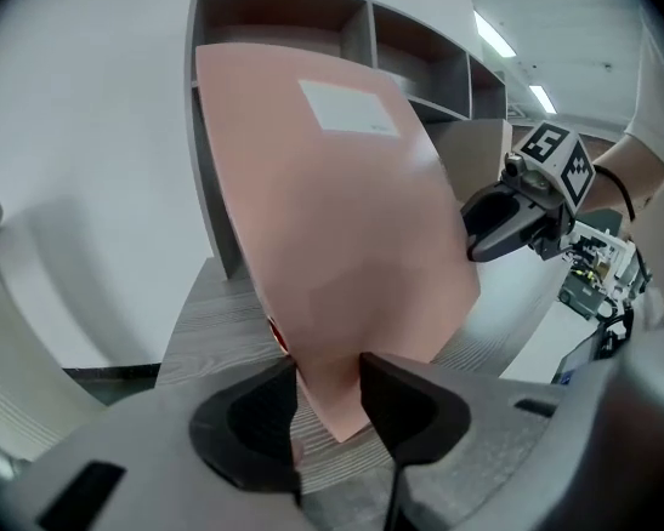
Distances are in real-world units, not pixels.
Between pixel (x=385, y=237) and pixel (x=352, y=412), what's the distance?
About 116 mm.
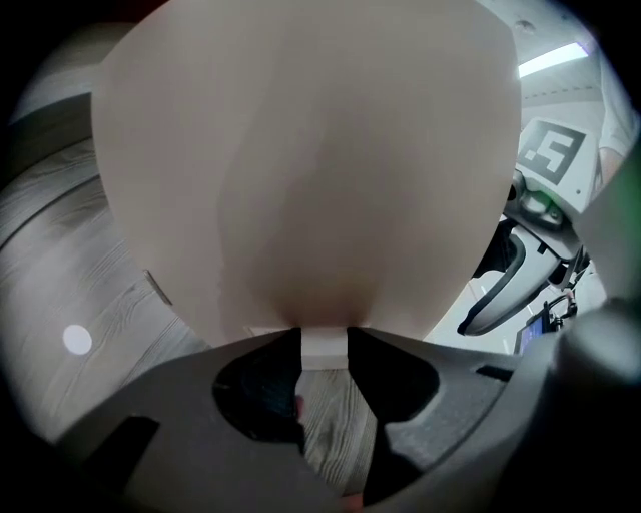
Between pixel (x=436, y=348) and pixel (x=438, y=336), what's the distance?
About 145 mm.
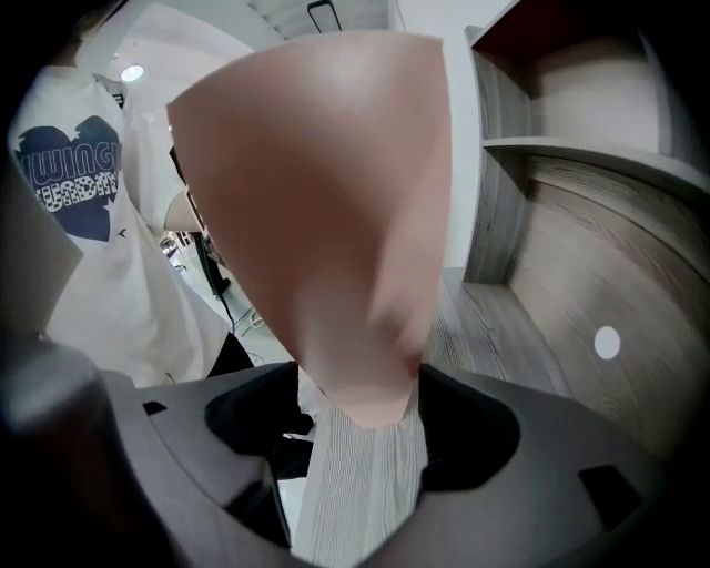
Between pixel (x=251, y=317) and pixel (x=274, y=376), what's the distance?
About 1311 mm.
